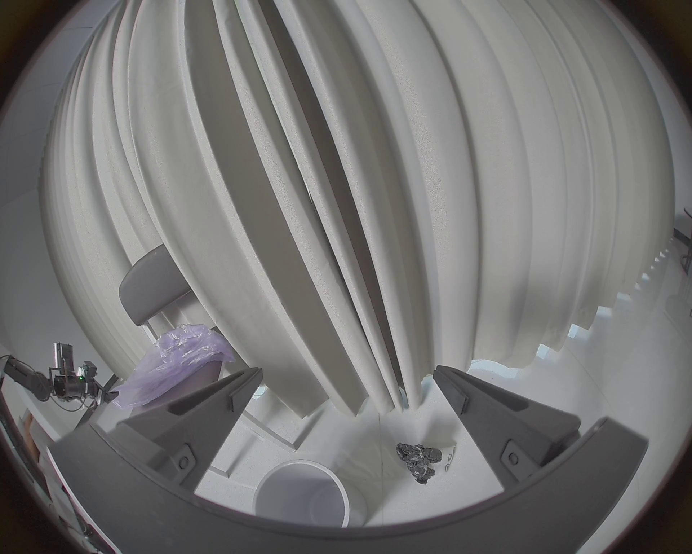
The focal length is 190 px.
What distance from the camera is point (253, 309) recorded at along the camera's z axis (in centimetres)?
46.6

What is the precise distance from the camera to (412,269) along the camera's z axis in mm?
416

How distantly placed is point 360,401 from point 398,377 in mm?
208

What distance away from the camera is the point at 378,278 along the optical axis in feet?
1.064

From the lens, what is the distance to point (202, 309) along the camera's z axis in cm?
64.7

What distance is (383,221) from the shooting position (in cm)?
29.1

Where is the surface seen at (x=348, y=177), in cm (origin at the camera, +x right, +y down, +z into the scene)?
(0.5, -14.6, 25.2)

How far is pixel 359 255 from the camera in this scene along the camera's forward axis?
1.110 ft

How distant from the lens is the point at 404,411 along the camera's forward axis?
1.817 ft

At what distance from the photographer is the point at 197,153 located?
1.014 feet

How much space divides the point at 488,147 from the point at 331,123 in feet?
1.049

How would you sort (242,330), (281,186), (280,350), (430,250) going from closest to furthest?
1. (281,186)
2. (430,250)
3. (242,330)
4. (280,350)

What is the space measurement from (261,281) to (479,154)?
1.731 feet

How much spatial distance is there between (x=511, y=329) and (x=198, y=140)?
89.7cm

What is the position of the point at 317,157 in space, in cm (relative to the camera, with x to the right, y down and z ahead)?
(-4.0, -17.5, 24.1)

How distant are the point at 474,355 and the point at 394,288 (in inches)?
20.97

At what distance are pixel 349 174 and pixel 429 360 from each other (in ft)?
1.990

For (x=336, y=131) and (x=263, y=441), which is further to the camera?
(x=263, y=441)

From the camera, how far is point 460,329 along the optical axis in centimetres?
44.1

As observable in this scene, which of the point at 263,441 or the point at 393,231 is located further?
the point at 263,441

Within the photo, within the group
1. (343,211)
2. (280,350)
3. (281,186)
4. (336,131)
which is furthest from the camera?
(280,350)

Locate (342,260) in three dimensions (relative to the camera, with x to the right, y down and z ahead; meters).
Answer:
(-0.004, -0.028, 0.302)

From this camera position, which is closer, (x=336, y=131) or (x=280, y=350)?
(x=336, y=131)
